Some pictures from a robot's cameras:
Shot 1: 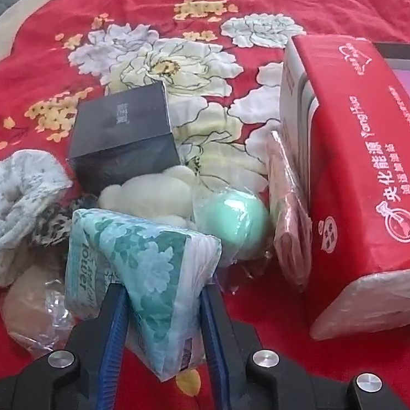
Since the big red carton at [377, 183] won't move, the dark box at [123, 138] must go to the right in the image to meet it.
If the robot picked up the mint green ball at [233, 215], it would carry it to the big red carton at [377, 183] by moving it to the right in the frame.
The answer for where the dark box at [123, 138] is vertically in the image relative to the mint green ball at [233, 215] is up.
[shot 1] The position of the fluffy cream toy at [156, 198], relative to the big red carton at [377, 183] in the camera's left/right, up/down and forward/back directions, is 9.8cm left, 0.5cm down and 9.0cm forward.
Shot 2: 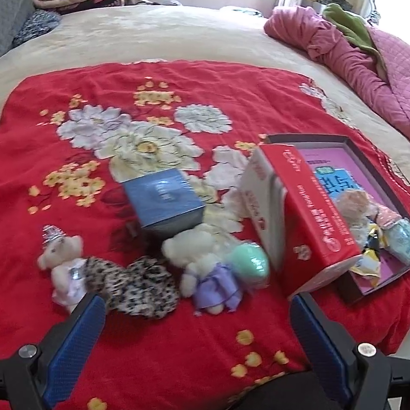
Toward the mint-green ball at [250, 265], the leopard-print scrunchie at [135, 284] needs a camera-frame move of 11.6cm right, 1.6cm up and 2.2cm forward.
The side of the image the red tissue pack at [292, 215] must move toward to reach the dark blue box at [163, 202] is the left.
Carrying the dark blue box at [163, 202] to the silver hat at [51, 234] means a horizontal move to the left in the frame.
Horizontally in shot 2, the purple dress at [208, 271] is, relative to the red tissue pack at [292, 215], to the left.
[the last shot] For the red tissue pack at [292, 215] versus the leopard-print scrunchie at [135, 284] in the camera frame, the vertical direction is up.
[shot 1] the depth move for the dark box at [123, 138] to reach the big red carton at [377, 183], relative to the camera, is closer
